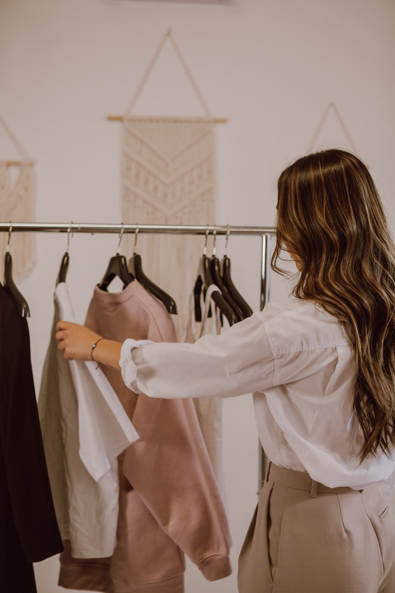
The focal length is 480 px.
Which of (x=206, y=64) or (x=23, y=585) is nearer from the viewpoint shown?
(x=23, y=585)

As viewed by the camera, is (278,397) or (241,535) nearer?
(278,397)

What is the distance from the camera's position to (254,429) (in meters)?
2.21

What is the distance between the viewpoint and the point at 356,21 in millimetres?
2189

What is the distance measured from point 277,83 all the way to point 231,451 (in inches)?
65.6

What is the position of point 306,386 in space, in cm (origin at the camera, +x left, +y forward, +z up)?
(-21, 92, -17)

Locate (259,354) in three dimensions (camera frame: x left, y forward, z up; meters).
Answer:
(-0.11, 0.88, -0.11)

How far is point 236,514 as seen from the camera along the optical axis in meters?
2.20

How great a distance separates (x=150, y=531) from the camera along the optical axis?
125 cm

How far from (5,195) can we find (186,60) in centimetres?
98

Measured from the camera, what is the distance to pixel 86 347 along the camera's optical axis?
112 cm

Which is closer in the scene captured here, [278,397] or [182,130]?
[278,397]

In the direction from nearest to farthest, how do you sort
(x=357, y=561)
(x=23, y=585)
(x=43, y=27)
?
1. (x=357, y=561)
2. (x=23, y=585)
3. (x=43, y=27)

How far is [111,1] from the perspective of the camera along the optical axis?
2.10 m

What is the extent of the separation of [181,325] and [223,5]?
1.43 m

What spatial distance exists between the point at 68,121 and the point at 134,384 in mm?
1511

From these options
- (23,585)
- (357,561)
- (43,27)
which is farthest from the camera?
(43,27)

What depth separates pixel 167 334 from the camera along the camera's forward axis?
3.97 feet

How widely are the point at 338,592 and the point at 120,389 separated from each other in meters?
0.69

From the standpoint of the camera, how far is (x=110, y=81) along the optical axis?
6.91ft

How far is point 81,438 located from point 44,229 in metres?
0.54

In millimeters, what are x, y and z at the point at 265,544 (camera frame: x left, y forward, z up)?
(-141, 1006, -515)

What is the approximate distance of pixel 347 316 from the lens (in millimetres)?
879
